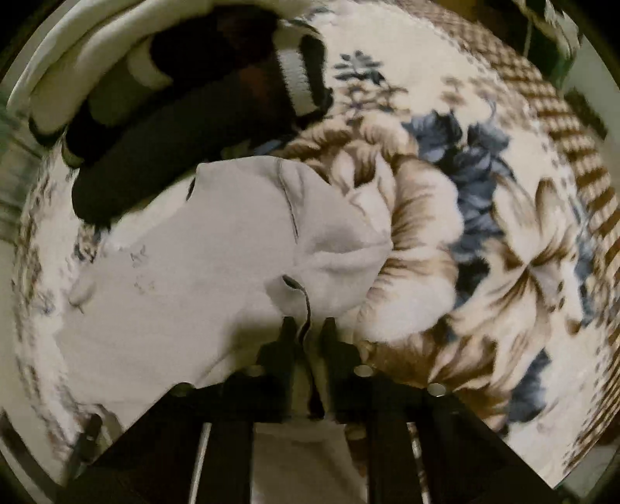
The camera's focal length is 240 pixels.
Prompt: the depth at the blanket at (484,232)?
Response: 13.1 cm

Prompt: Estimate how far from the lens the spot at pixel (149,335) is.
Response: 16.0 cm

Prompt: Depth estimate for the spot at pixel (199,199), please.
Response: 17.1 cm

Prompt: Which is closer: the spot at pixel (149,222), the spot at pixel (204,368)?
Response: The spot at pixel (204,368)

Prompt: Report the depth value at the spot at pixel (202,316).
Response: 15.6 cm

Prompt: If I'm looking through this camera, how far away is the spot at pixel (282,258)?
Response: 15.0 cm

